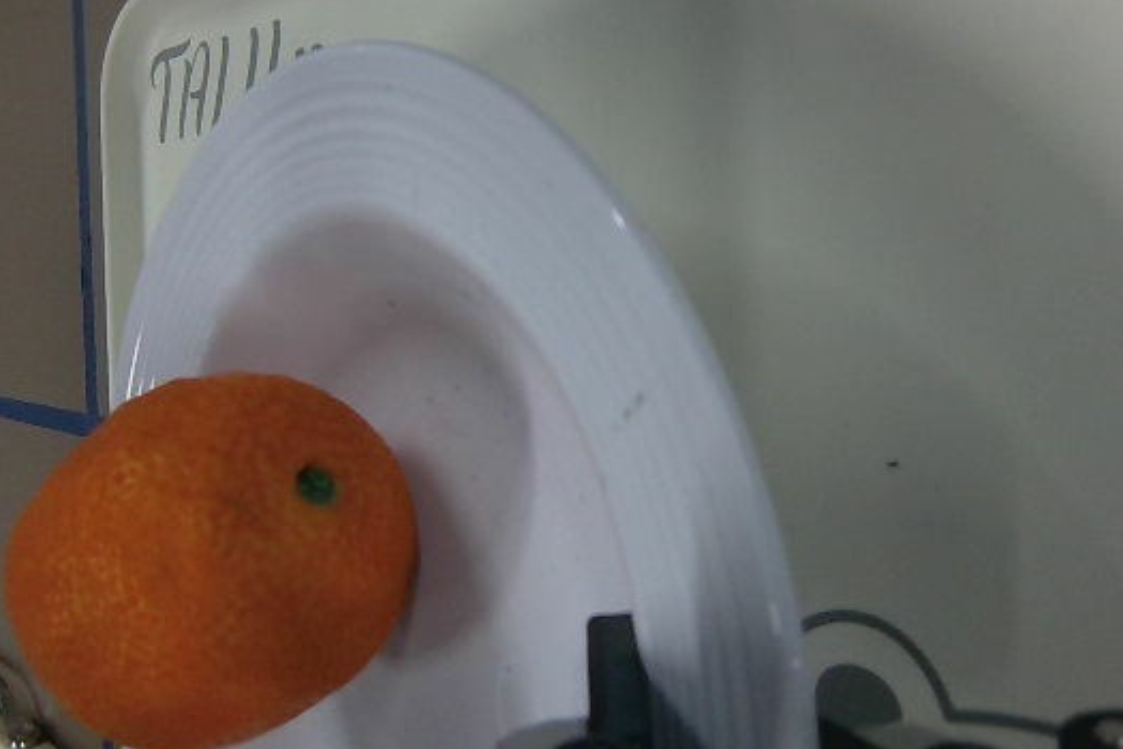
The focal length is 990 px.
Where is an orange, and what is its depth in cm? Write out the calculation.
Location: (212, 561)
Opposite edges: (94, 433), (332, 691)
Size in pixels = √((332 - 94)² + (691 - 433)²) = 351 px
Actual size ≈ 6.3 cm
Distance from the camera = focal length · actual size / size in pixels = 990 · 6.3 / 351 = 17.8 cm
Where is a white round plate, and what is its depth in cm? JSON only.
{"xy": [383, 234], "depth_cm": 16.6}
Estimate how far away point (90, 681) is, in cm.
16.4
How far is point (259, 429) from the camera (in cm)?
18.0
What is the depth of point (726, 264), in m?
0.196
